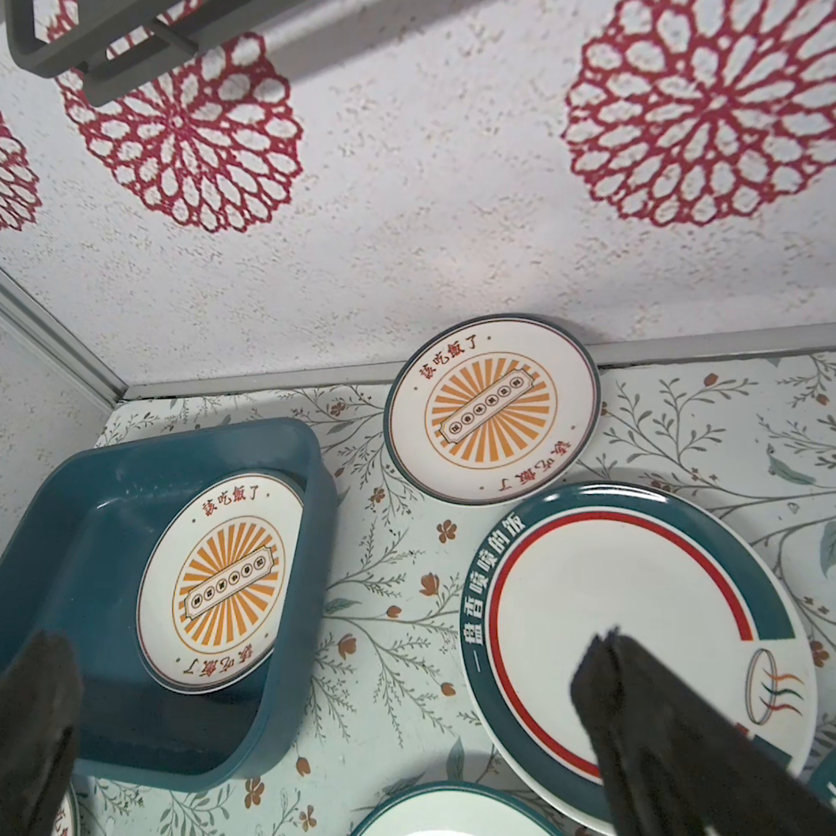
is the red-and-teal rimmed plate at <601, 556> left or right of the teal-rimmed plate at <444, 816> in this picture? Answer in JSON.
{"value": "right"}
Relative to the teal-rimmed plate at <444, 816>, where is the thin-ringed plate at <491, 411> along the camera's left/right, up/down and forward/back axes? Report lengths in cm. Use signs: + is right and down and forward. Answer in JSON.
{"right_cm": 6.9, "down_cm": -20.4, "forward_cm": 14.8}
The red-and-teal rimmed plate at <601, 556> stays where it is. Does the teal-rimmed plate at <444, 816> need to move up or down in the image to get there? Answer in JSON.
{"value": "up"}
